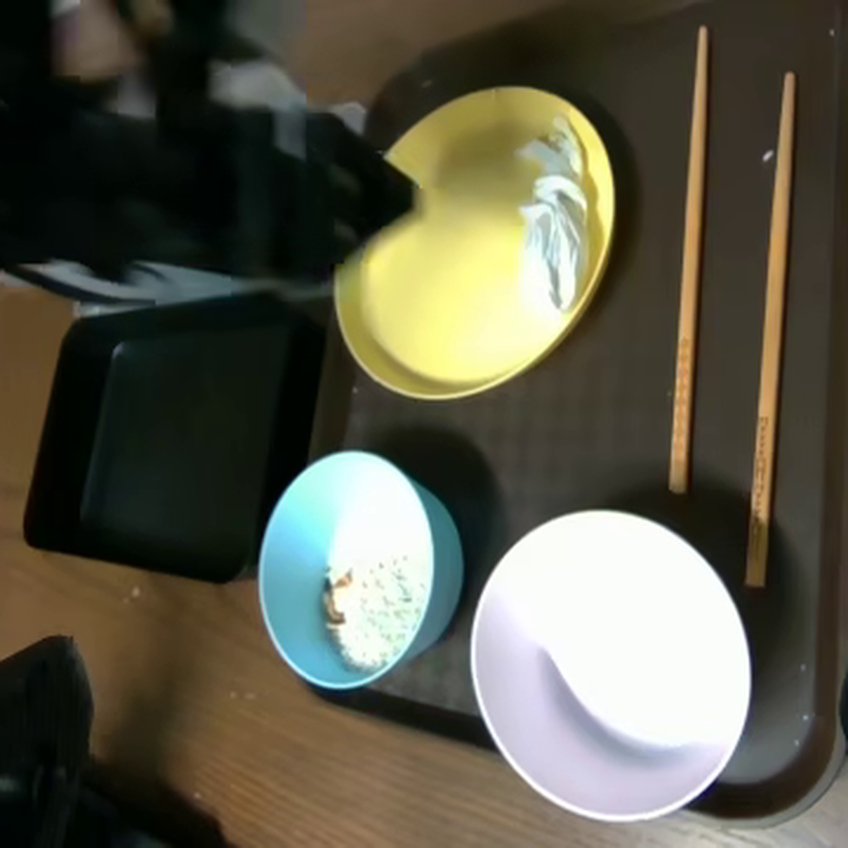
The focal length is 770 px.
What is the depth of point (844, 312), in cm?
32.2
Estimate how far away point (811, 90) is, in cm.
35.1
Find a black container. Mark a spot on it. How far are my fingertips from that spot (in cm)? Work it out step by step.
Where the fingertips would meet: at (448, 701), depth ≈ 9.5 cm
Black container: at (182, 399), depth ≈ 57.3 cm
Forward = object depth - fingertip depth = 57.3 - 9.5 = 47.8 cm
Right of the fingertips ≈ -20.0 cm
Down from the fingertips ≈ -5.1 cm
Straight-line distance = sqrt(forward^2 + right^2 + down^2) = sqrt(47.8^2 + (-20.0)^2 + (-5.1)^2) = 52.1 cm
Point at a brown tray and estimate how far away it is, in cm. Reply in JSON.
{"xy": [542, 448], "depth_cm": 39.3}
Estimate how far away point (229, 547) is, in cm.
50.8
